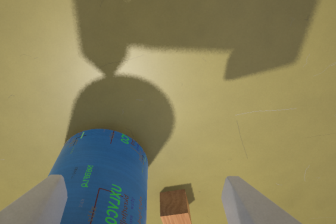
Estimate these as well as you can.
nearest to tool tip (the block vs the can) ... the can
